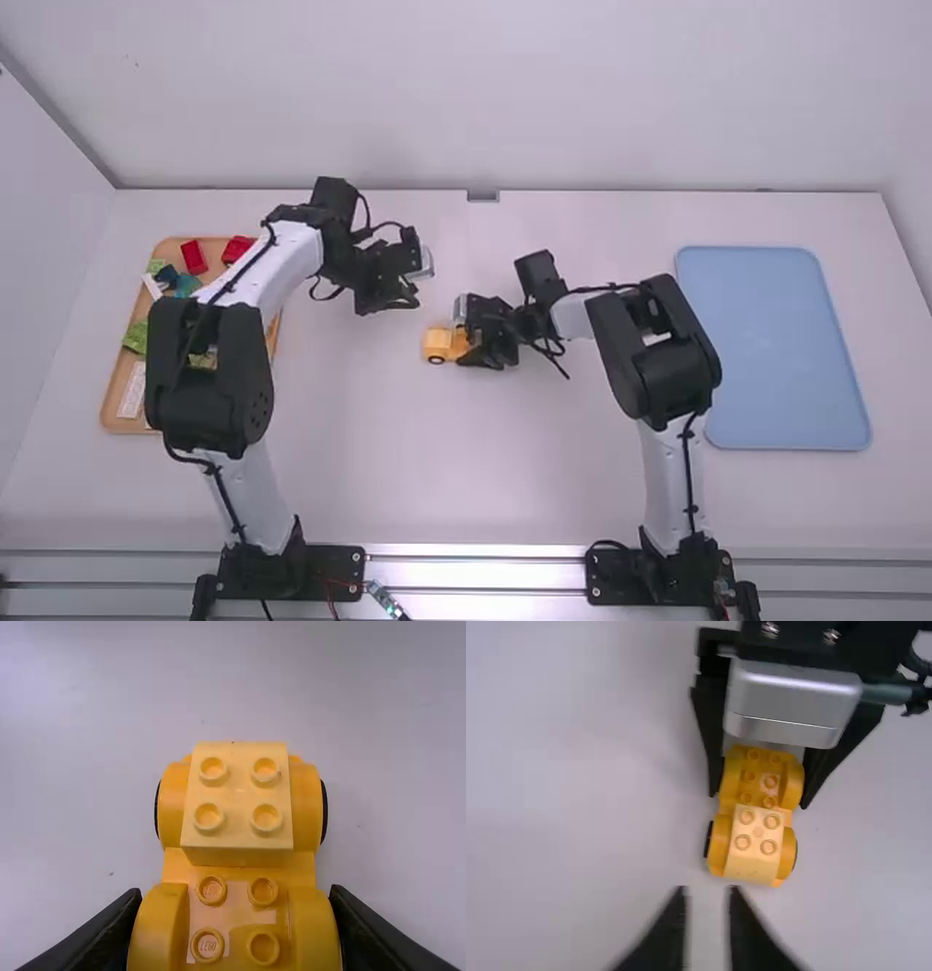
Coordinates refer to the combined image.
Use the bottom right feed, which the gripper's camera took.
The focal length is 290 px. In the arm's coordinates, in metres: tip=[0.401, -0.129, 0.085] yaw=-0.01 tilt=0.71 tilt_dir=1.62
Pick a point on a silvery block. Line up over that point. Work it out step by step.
Silvery block: pixel (794, 701)
Spot straight below the gripper: (713, 885)
Error right in the image ≈ 0.031 m
Error up in the image ≈ 0.068 m
Image right, in the arm's axes = (cos(yaw), sin(yaw)) = (cos(-0.01), sin(-0.01)) = (1.000, -0.010)
Image up, in the arm's axes = (-sin(yaw), cos(yaw)) = (0.010, 1.000)
Move = error right × image right + error up × image up = 0.031 × (1.000, -0.010) + 0.068 × (0.010, 1.000) = (0.032, 0.068) m
Target = tip + move = (0.401, -0.129) + (0.032, 0.068) = (0.433, -0.061) m
Length of the move = √(0.032² + 0.068²) = 0.075 m
Lined up to begin with (within 0.02 m)? 0.075 ≥ 0.02, so no
